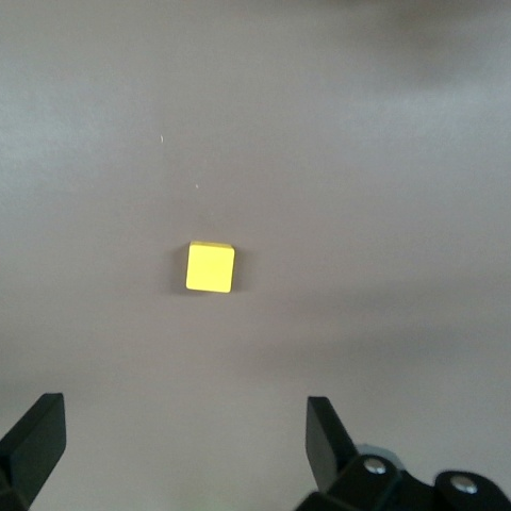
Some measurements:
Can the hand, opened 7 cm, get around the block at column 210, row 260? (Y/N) Y
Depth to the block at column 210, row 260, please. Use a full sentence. Along the camera's viewing axis, the block at column 210, row 260 is 45.4 cm out.
